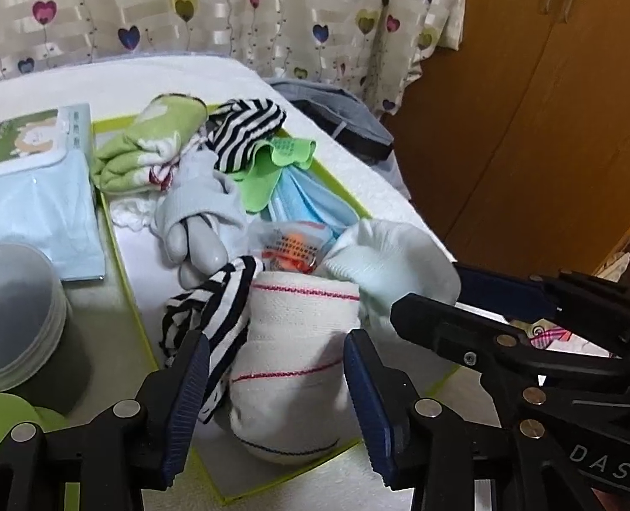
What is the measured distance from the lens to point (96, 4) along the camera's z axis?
44.8 centimetres

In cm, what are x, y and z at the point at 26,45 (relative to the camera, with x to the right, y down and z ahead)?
(-49.8, -37.5, 40.4)

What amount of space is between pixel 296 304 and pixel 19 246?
123mm

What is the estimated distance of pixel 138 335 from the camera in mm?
171

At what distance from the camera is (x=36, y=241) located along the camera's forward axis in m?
0.14

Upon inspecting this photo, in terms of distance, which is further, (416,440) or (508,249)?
(508,249)

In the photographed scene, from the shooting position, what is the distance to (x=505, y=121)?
2.565 feet

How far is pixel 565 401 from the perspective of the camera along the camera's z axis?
0.239ft

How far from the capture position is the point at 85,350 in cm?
15.5

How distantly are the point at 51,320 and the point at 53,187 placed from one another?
0.08 metres

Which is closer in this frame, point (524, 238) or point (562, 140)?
point (562, 140)

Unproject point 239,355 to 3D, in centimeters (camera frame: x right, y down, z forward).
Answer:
(-2.8, 3.8, 13.0)

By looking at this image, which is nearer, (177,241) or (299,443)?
(299,443)

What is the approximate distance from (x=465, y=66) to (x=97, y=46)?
0.88 metres

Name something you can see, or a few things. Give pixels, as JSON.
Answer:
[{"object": "shallow green-rimmed tray", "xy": [125, 258]}]

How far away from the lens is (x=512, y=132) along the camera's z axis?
2.538 feet

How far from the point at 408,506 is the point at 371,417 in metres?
0.11

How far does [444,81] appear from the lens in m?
0.88
